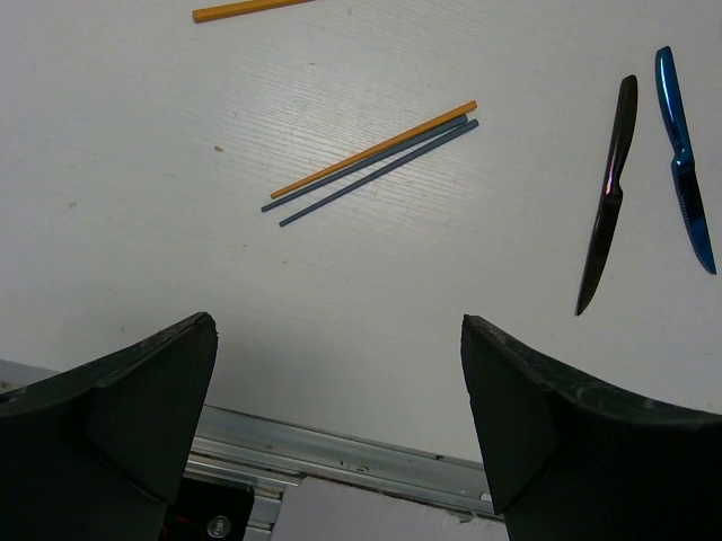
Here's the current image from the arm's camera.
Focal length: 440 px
1. Determine the axial distance between the fingertips and the orange chopstick @ <469, 106>. Roughly is fine.
~265 millimetres.
2. Which way, and how far, should the hand shift sideways to be centered on the blue knife @ <668, 85>? Roughly is fine.
286 millimetres to the right.
3. 400 millimetres forward along the gripper axis — would that still leave it short of the blue knife @ <668, 85>?
No.
4. Measure the sideways offset of the orange chopstick @ <469, 106> from the jaws. Roughly is fine.
102 millimetres to the right.
